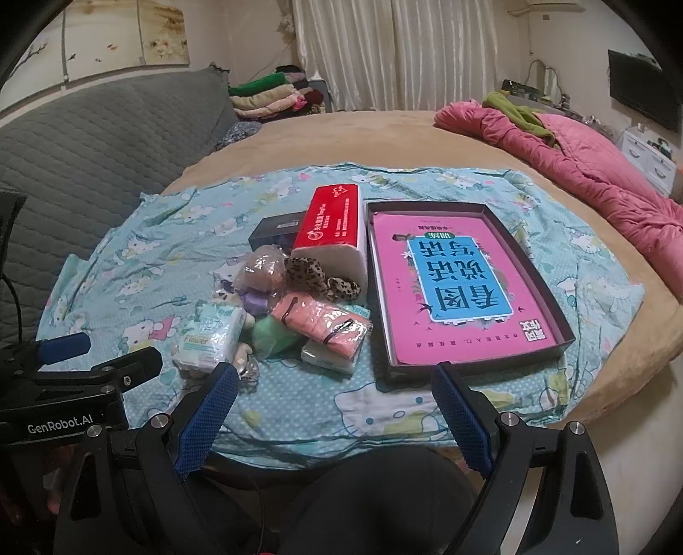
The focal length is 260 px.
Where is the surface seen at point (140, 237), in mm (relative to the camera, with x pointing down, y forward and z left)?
(-134, 502, 478)

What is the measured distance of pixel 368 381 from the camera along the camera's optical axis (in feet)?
0.799

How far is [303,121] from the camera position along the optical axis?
134.9 cm

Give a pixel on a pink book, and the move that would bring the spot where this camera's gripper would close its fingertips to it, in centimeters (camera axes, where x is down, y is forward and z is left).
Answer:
(461, 290), offset (-3.8, 18.0, -15.7)

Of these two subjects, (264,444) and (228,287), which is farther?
(228,287)

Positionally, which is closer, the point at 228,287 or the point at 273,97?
the point at 228,287

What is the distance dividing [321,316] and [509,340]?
21.3cm

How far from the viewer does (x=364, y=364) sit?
26.2cm

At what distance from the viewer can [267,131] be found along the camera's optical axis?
127.1 cm

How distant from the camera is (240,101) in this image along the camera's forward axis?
1487 mm

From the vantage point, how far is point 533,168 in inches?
25.56

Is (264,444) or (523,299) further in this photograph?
(523,299)

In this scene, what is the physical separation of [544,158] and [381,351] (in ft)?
2.861

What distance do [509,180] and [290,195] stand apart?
58.3cm

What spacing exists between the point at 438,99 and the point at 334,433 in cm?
324.3

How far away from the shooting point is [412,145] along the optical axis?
792mm

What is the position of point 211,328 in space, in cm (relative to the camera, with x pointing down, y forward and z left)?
(3.4, 22.9, 11.9)

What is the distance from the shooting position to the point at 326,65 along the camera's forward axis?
1.962 metres

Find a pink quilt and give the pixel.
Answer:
(597, 171)
